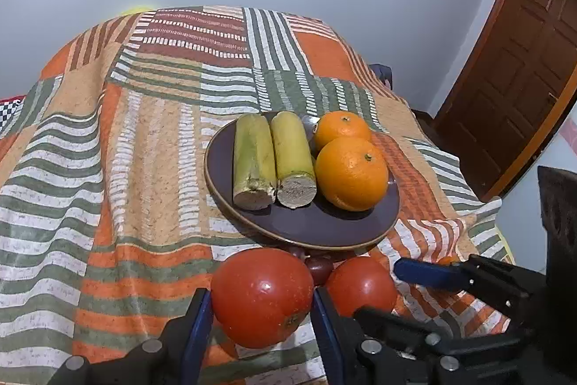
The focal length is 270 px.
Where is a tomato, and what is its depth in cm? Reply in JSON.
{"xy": [261, 288], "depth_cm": 10.0}
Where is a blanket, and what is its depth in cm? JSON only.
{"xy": [82, 230], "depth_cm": 18.2}
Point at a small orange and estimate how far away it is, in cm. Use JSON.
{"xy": [351, 169], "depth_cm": 20.4}
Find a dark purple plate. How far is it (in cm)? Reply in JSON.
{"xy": [319, 225], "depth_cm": 22.3}
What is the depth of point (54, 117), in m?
0.229
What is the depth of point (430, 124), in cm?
181.7
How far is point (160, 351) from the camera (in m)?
0.072
